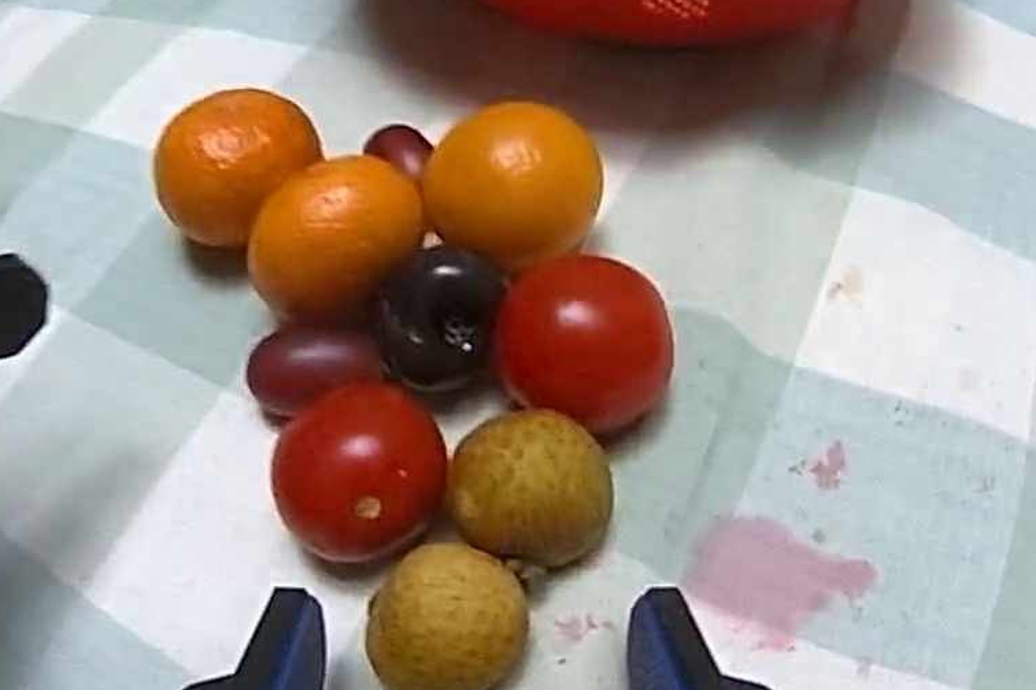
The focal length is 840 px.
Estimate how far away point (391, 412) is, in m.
0.140
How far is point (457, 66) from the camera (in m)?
0.222
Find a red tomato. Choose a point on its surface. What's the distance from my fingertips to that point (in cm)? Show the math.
Where the fingertips would meet: at (477, 628), depth ≈ 12.9 cm
Red tomato: at (585, 333), depth ≈ 14.0 cm
Ahead = object depth - fingertip depth = 14.0 - 12.9 = 1.1 cm
Right of the fingertips ≈ 1.8 cm
Down from the fingertips ≈ -4.7 cm
Total distance = sqrt(ahead^2 + right^2 + down^2) = sqrt(1.1^2 + 1.8^2 + (-4.7)^2) = 5.2 cm
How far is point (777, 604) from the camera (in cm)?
13.9
